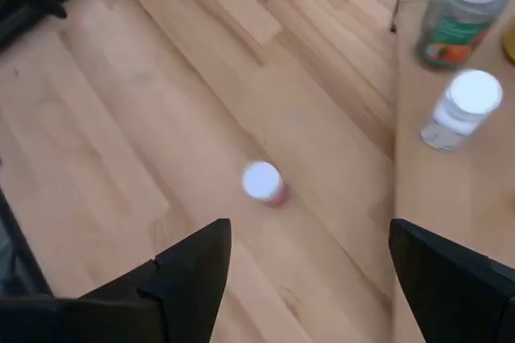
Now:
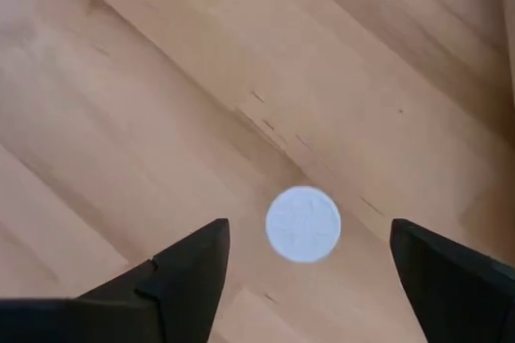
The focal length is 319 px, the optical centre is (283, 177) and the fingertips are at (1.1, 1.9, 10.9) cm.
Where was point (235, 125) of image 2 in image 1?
[248, 141]
